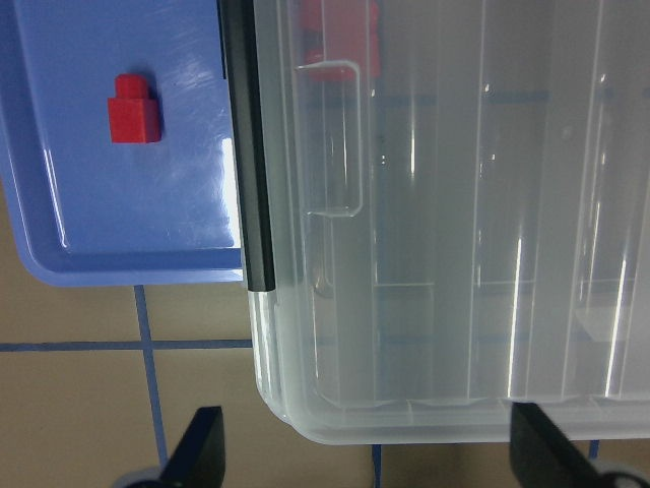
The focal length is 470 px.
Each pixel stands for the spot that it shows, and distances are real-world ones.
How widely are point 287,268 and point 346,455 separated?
1.084 ft

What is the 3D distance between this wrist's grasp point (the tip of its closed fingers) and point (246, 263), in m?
0.14

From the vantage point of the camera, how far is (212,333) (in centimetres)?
48.8

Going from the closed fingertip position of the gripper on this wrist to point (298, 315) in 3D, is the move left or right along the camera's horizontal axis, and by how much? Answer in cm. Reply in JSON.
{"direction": "left", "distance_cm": 3.2}

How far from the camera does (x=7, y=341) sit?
1.619 feet

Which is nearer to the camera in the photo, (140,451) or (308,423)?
(308,423)

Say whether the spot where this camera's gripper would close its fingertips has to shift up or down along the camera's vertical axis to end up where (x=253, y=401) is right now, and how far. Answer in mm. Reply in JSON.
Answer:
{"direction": "down", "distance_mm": 110}

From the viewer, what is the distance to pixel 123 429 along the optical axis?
0.52 metres

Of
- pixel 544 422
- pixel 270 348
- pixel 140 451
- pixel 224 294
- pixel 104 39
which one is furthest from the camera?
pixel 140 451

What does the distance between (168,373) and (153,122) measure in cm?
26.0

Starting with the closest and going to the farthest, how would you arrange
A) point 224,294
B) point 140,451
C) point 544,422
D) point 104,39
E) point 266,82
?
point 544,422 < point 266,82 < point 104,39 < point 224,294 < point 140,451

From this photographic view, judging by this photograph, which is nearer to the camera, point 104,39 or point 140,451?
point 104,39

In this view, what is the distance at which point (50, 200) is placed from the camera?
448mm

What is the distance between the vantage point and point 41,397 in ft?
1.68

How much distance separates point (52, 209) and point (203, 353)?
203 millimetres

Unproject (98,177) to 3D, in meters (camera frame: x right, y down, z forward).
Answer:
(-0.216, -0.064, 0.442)

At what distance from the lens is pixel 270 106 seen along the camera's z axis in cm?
25.7

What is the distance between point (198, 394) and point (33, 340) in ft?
0.59

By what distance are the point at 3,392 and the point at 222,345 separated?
0.25m

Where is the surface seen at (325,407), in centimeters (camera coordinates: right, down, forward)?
(-0.1, 11.1, 32.6)

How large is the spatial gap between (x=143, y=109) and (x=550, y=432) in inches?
15.19

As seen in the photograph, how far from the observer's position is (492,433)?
338 mm

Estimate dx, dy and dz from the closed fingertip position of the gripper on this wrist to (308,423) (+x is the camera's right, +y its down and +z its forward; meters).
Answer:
(-0.025, 0.062, 0.156)

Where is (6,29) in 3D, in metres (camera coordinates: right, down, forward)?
(-0.274, -0.184, 0.399)

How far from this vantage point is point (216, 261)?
0.45m

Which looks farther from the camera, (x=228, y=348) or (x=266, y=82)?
(x=228, y=348)

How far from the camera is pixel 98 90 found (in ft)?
1.38
